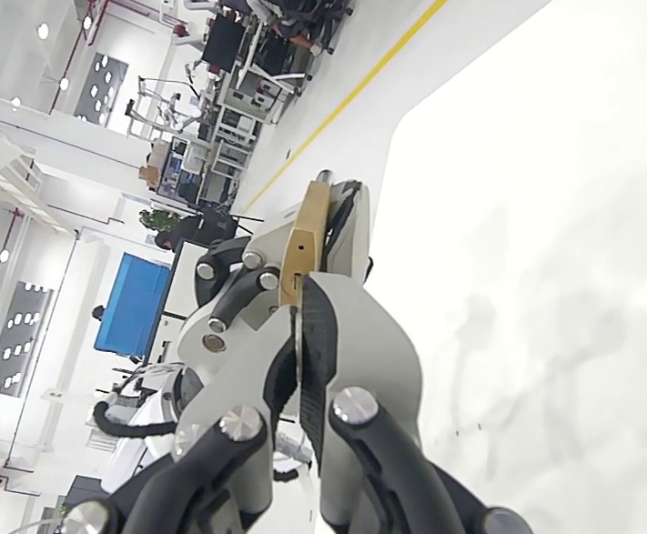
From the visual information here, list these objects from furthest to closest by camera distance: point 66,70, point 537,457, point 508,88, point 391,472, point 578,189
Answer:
point 66,70 > point 508,88 > point 578,189 > point 537,457 > point 391,472

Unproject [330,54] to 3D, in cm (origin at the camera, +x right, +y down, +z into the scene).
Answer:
(9.3, -192.0, 411.5)

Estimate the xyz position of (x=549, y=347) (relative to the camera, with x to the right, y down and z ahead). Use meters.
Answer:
(0.144, 0.051, 0.284)

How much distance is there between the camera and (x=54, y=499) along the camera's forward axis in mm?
5063

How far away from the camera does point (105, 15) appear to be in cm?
613.1

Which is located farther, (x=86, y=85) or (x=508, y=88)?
(x=86, y=85)

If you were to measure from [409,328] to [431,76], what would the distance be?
205.2 cm

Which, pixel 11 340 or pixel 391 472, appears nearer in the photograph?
pixel 391 472

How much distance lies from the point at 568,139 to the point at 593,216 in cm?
6.8

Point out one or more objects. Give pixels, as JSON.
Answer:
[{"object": "key", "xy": [297, 341]}, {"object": "lock", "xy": [306, 236]}]

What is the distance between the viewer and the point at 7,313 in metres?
5.439

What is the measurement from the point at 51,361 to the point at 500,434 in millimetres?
6590

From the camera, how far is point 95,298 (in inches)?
229.54

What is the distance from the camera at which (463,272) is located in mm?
379

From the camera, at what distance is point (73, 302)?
5742 millimetres

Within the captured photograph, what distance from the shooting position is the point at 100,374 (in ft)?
18.635

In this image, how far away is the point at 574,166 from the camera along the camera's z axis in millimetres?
308

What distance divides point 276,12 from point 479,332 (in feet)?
14.891
